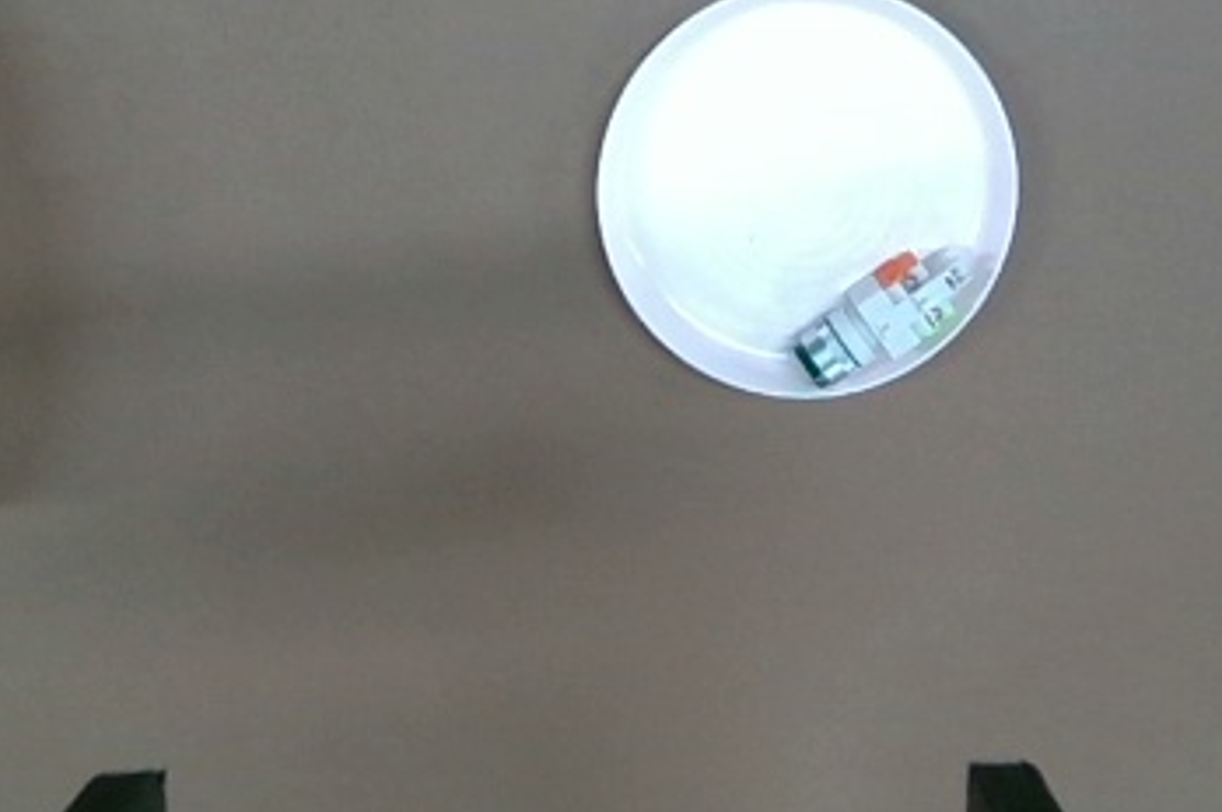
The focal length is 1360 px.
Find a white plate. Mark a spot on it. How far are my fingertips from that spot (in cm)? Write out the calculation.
Where the fingertips would meet: at (569, 792), depth ≈ 16.4 cm
White plate: at (810, 134), depth ≈ 60.4 cm
Forward = object depth − fingertip depth = 60.4 − 16.4 = 44.0 cm
Right of the fingertips ≈ 7.8 cm
Down from the fingertips ≈ -13.3 cm
Straight-line distance = √(forward² + right² + down²) = √(44.0² + 7.8² + (-13.3)²) = 46.6 cm
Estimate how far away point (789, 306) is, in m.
0.617
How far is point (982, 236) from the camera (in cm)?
60.6
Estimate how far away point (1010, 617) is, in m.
0.649
